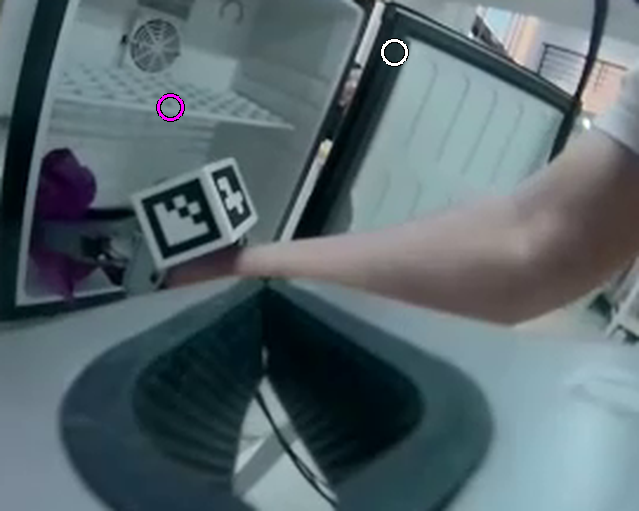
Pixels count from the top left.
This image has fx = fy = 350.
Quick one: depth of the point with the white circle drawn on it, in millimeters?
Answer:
402 mm.
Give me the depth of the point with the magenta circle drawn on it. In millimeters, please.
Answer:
325 mm.
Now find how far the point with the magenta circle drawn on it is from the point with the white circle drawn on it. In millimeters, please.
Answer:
289 mm.
